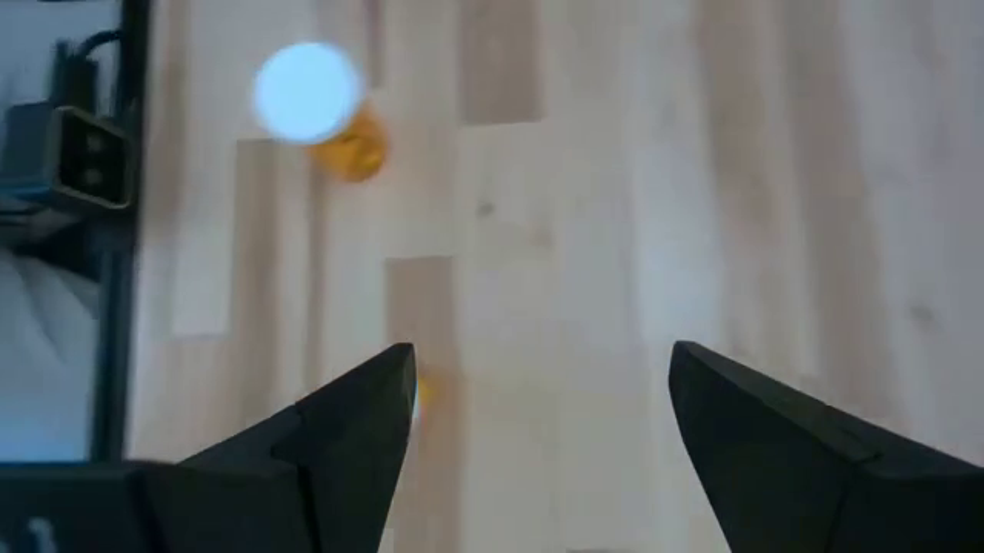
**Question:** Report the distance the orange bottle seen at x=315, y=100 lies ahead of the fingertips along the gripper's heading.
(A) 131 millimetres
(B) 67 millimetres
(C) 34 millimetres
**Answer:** A

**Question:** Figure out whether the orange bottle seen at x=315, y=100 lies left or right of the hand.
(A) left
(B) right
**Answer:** A

